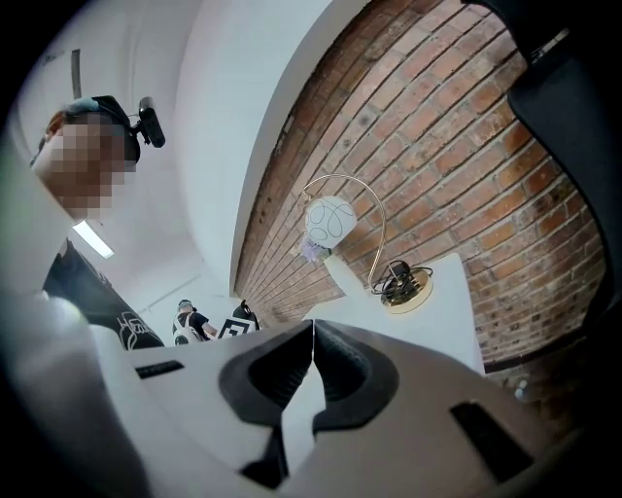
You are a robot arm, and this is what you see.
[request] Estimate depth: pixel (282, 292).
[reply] 1169mm.
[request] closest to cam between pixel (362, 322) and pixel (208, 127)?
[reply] Pixel (362, 322).
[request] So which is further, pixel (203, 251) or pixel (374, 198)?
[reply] Pixel (203, 251).
